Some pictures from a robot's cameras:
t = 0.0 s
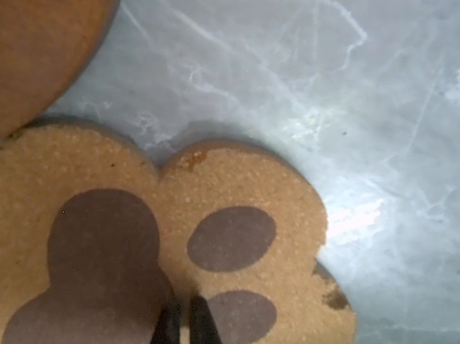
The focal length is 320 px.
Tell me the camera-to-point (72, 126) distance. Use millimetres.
75
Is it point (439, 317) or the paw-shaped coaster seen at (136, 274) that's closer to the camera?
paw-shaped coaster seen at (136, 274)
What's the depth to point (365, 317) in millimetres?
124
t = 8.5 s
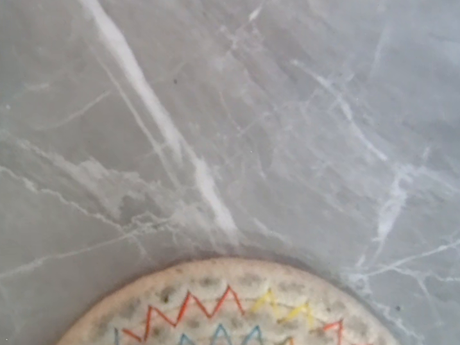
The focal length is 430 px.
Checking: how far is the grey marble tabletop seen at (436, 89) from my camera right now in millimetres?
125
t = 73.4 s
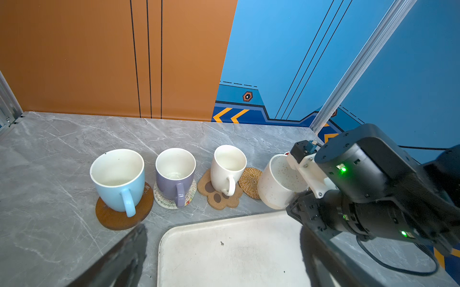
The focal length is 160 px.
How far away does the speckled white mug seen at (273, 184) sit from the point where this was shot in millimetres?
326
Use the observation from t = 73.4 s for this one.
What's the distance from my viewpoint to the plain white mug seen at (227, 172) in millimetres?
361
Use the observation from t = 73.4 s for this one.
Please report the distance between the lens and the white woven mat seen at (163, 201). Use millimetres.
381
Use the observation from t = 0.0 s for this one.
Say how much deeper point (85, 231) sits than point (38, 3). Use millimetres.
26
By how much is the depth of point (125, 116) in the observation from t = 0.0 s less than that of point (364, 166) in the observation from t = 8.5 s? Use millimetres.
36
